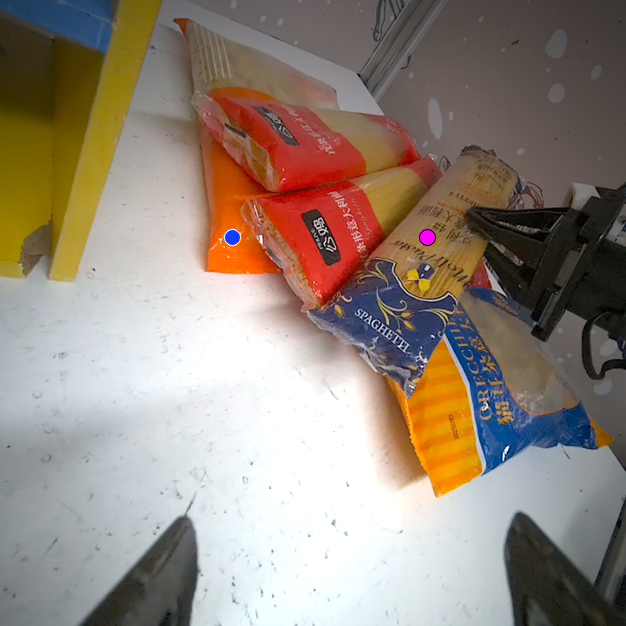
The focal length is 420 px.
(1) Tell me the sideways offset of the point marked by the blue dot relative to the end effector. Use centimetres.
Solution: 8.0 cm to the left
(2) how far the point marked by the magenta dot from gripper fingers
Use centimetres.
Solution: 26.4 cm
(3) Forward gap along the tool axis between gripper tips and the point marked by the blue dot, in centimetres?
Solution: 22.5 cm
